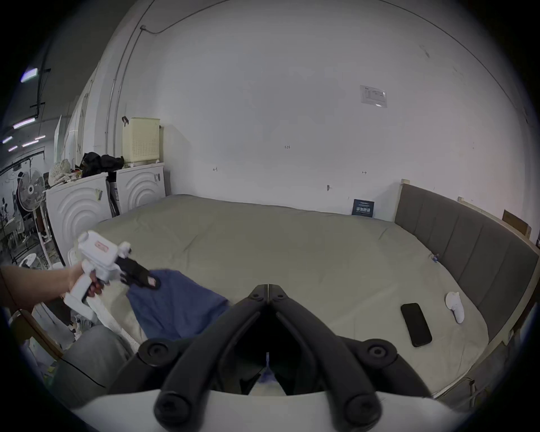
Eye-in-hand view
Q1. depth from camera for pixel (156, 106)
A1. 1294 mm

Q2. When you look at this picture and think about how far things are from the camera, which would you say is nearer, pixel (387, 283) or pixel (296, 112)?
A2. pixel (387, 283)

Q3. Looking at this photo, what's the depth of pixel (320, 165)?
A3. 1130 mm

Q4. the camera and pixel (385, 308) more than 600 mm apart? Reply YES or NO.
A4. NO

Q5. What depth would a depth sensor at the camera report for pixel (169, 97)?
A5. 1221 mm

